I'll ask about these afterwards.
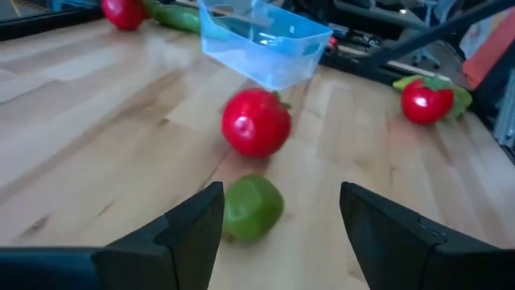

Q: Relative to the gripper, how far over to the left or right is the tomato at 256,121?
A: Left 1.4 centimetres.
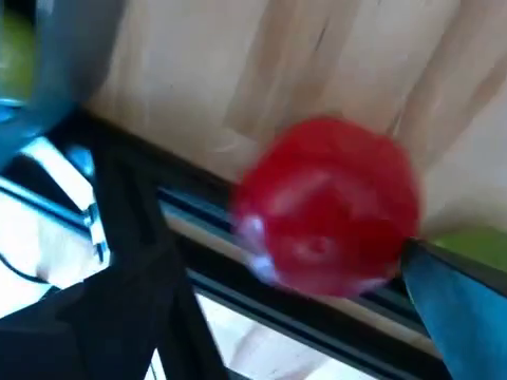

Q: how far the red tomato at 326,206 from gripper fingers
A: 2.1 centimetres.
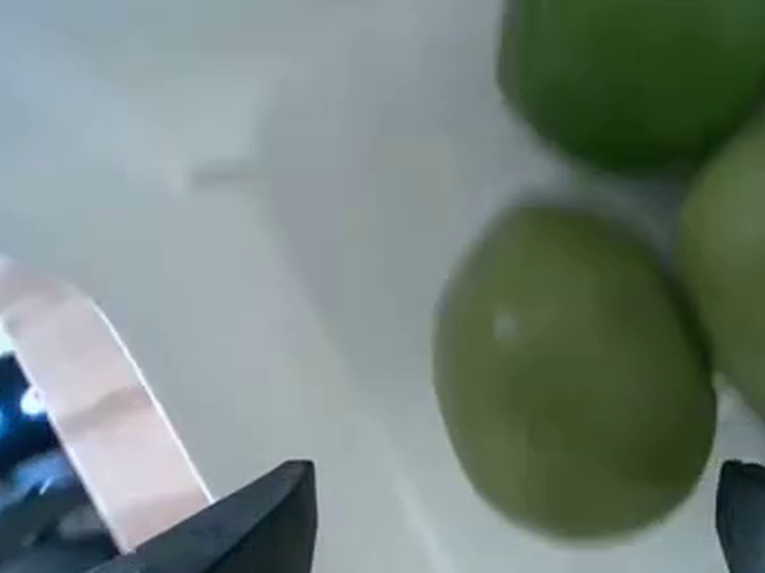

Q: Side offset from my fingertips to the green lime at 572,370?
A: Right 0.9 centimetres.
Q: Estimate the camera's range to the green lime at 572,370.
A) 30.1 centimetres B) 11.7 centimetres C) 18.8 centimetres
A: B
